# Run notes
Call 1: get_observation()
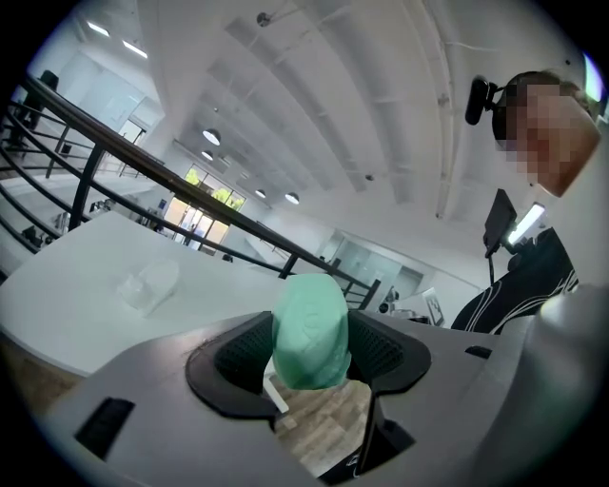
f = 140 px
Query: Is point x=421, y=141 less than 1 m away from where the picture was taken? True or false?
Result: false
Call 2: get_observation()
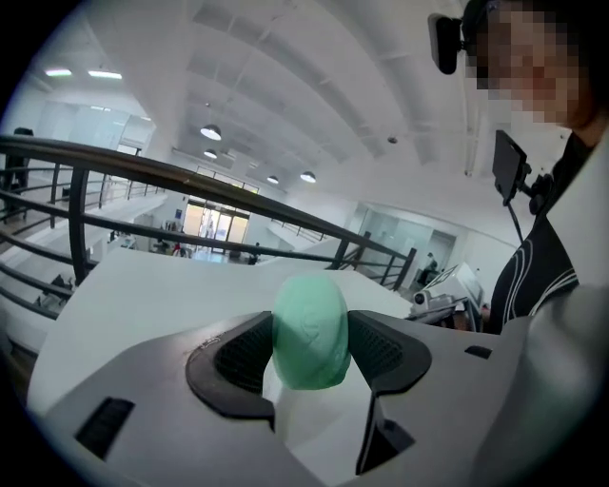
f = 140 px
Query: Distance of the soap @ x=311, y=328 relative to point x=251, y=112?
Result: The straight-line distance between point x=251, y=112 and the soap @ x=311, y=328 is 5.86 m.
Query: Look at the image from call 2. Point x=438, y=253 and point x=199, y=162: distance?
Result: The real-world distance between point x=438, y=253 and point x=199, y=162 is approximately 11.13 m.
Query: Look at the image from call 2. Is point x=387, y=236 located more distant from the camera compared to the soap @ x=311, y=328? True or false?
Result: true
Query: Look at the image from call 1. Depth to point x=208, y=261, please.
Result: From the lens, point x=208, y=261 is about 0.66 m away.
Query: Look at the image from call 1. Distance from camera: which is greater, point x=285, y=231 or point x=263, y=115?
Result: When point x=285, y=231 and point x=263, y=115 are compared by camera distance, the farther is point x=285, y=231.
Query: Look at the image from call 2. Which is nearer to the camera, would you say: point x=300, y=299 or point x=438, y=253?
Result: Between point x=300, y=299 and point x=438, y=253, the lens is nearest to point x=300, y=299.
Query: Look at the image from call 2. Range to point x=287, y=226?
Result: Point x=287, y=226 sits 7.34 m from the camera.
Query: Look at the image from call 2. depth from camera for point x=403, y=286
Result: In camera coordinates, point x=403, y=286 has a depth of 4.95 m.
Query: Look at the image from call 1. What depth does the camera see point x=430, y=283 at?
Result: Point x=430, y=283 lies at roughly 4.16 m from the camera.
